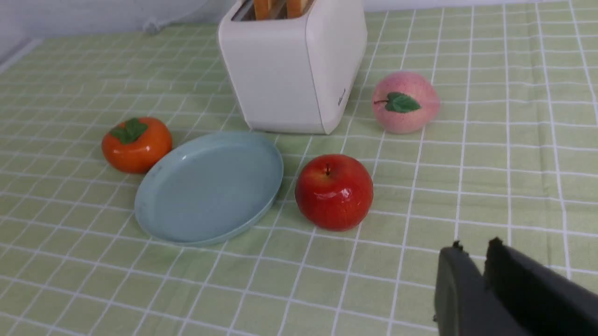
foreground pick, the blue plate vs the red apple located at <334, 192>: The red apple
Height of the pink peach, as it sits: 72 mm
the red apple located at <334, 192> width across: 78 mm
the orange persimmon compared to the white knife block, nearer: The white knife block
